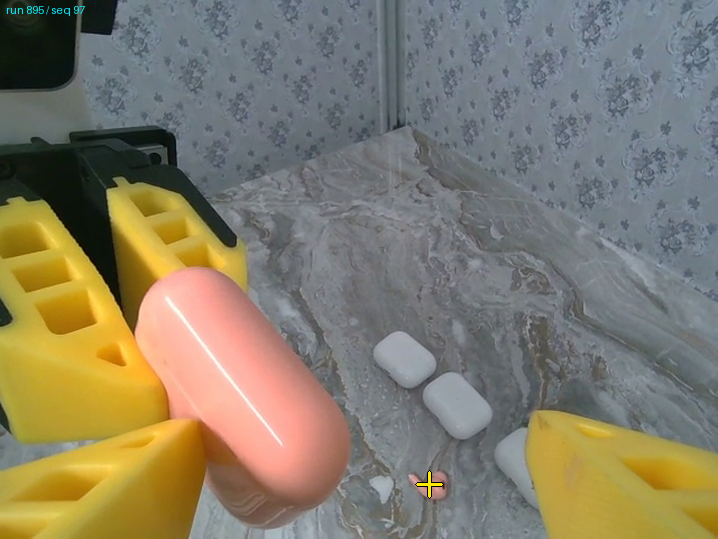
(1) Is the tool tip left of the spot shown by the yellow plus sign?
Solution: yes
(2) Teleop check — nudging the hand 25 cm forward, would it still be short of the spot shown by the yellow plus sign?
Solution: no
